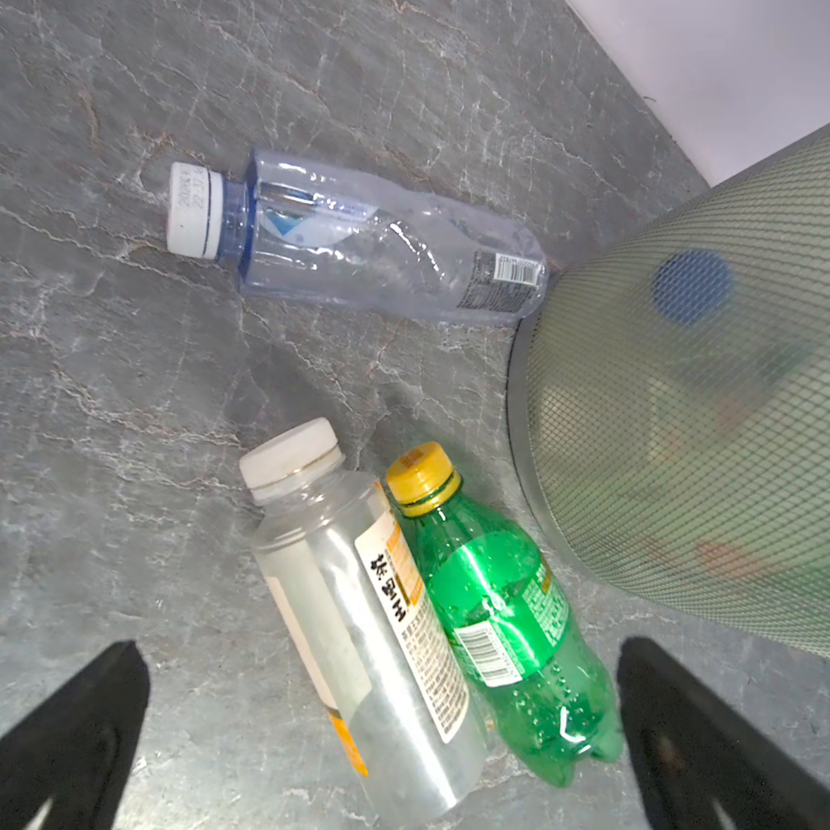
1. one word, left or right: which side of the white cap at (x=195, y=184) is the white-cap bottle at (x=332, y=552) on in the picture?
right
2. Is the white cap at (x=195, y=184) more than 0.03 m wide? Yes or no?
no
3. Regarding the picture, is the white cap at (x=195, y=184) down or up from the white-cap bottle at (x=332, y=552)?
up
